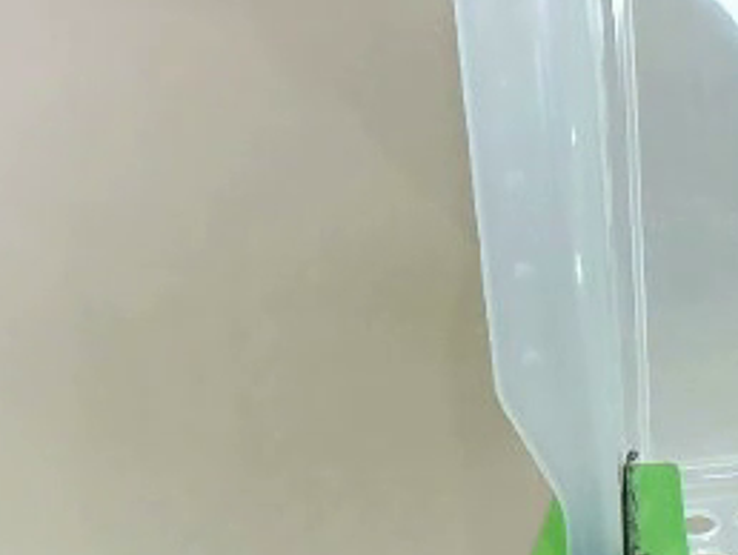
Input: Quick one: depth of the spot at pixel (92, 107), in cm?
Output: Around 24 centimetres.
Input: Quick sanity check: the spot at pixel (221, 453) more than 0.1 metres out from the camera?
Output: yes
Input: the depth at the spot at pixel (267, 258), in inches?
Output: About 9 inches from the camera.
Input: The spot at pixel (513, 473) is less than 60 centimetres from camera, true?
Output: yes
